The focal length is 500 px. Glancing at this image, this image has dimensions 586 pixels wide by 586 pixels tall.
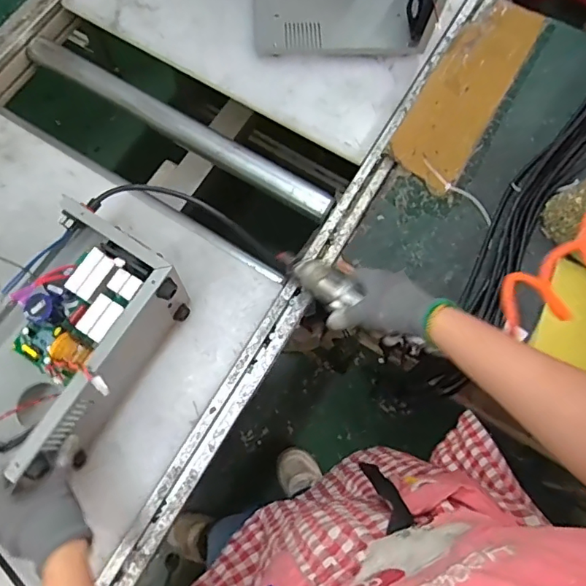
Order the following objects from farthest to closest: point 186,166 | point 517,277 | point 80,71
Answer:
1. point 186,166
2. point 80,71
3. point 517,277

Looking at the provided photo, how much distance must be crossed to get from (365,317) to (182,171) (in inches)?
22.47

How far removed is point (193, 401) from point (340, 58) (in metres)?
0.595

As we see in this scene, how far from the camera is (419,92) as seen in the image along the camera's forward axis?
2.645 ft

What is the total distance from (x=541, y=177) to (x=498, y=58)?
9.02 inches

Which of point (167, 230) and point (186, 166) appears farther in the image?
point (186, 166)

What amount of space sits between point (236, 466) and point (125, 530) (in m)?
0.729

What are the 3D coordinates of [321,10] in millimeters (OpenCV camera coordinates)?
(48, -475, 812)

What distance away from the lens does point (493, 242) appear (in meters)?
0.758

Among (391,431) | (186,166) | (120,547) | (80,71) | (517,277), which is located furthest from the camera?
(391,431)

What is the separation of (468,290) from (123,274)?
0.484 metres

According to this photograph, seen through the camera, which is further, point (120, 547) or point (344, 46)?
point (344, 46)

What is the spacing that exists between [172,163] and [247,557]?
0.701 metres

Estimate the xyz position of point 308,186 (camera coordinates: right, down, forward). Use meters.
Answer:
(0.024, -0.168, 0.778)

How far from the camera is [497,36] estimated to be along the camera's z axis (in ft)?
2.789

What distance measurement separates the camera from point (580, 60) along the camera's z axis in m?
0.844

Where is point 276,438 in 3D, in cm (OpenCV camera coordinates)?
(-4.8, 38.8, 137.9)

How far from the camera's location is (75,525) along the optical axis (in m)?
0.502

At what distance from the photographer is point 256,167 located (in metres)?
0.774

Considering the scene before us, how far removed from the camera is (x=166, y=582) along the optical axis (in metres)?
1.158

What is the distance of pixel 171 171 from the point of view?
0.977 metres

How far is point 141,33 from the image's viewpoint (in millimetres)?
801

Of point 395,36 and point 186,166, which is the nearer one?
point 395,36
